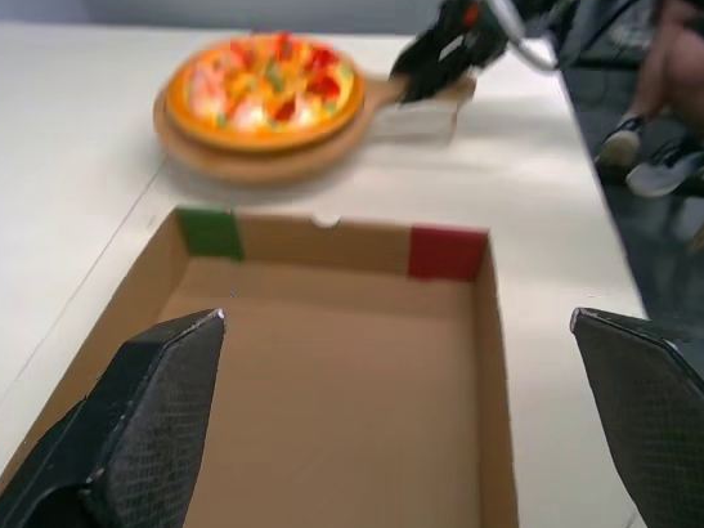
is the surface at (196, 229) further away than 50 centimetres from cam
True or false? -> False
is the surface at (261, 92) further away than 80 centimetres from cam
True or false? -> False
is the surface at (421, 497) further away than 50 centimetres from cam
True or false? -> False
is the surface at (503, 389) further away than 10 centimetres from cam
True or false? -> True
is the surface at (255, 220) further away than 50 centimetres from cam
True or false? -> False
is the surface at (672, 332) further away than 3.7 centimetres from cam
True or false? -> True
